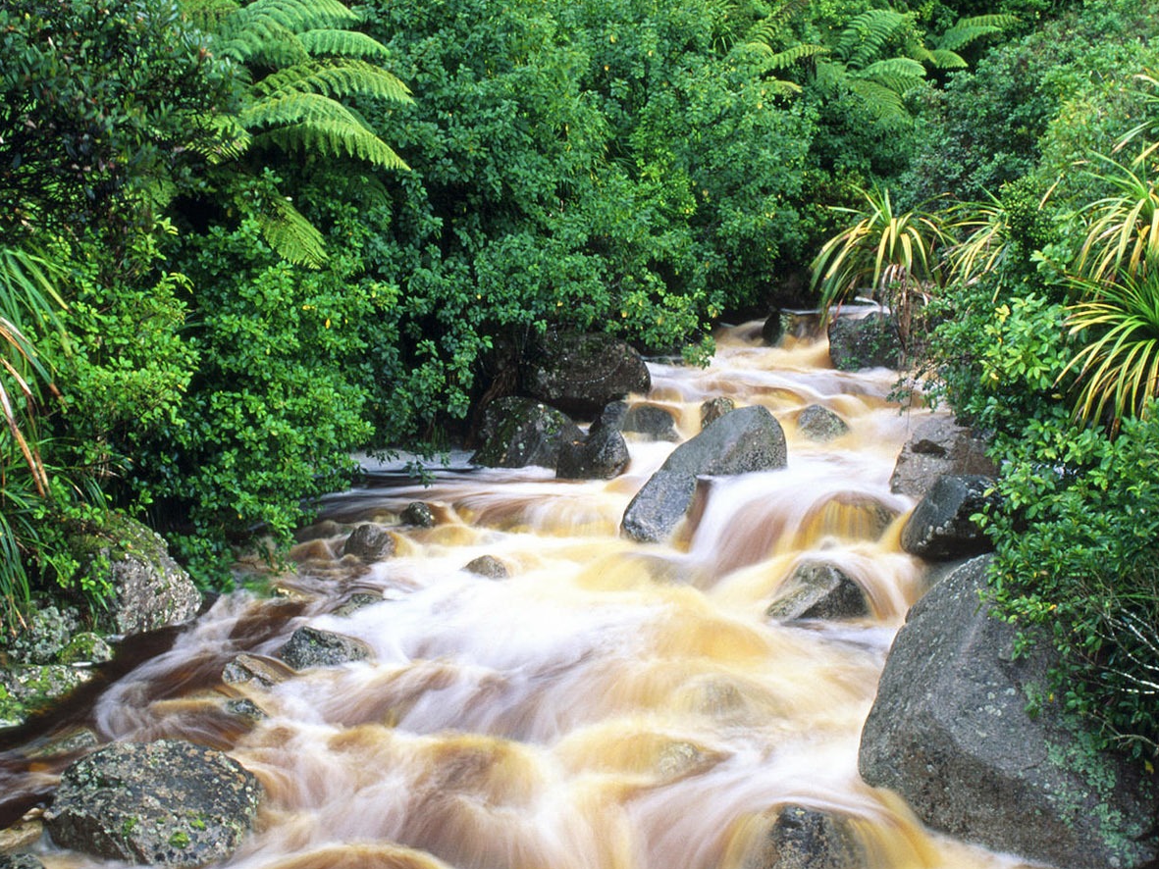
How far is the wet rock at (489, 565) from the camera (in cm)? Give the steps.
Endpoints: (465, 564), (509, 575)
Real size ≈ 32.6 cm
Apparent size = sqrt((509 - 465)^2 + (575 - 564)^2) = 45 px
Focal length ≈ 1090 px
Distance from the camera = focal length * real size / apparent size = 1090 * 32.6 / 45 = 789.6 cm
